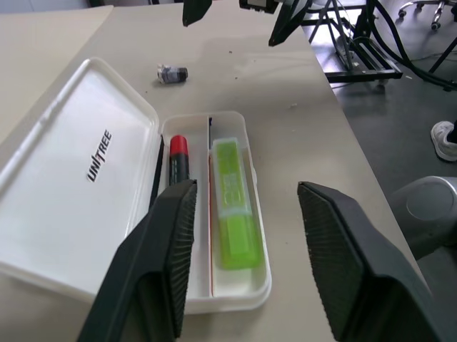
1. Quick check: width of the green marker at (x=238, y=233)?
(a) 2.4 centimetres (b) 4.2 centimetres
a
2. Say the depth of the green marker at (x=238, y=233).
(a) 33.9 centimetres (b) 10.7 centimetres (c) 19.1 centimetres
c
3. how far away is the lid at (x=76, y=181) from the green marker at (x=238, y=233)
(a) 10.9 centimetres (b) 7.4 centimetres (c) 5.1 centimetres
a
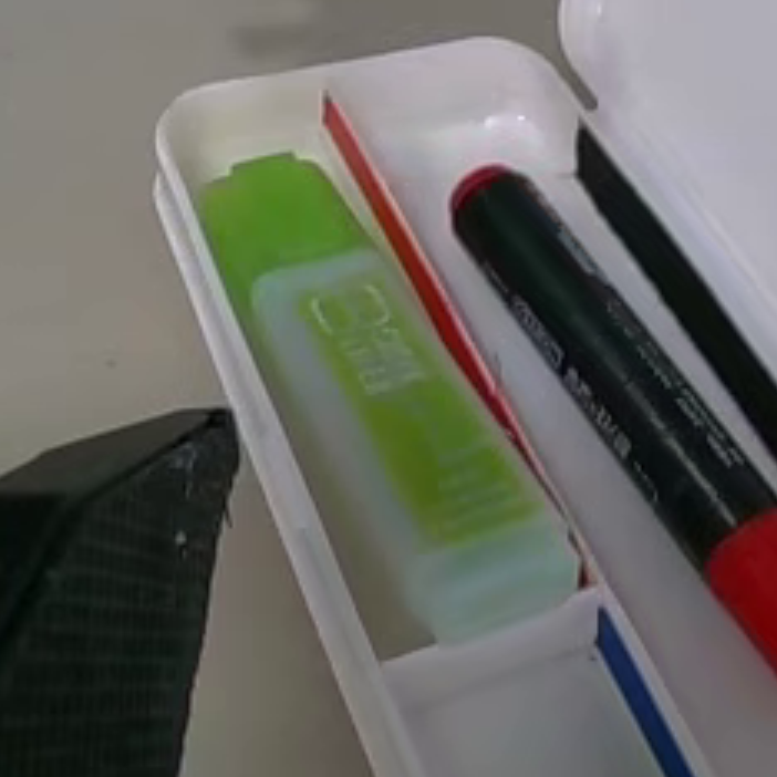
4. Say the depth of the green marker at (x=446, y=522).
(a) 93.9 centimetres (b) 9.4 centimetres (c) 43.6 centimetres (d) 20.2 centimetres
d
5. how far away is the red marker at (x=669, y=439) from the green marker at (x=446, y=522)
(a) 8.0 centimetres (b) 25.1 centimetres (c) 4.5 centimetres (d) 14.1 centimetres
c
